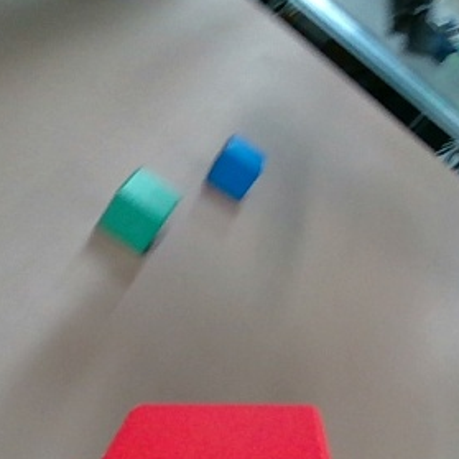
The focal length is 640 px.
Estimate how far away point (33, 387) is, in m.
0.44
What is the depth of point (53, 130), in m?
0.65
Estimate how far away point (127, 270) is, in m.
0.58
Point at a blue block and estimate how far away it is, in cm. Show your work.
Pixel: (241, 162)
Opposite edges: (222, 190), (252, 144)
Apparent size = sqrt((252 - 222)**2 + (190 - 144)**2) = 55 px
True size ~ 6.5 cm
Depth = focal length * true size / apparent size = 640 * 6.5 / 55 = 75.6 cm
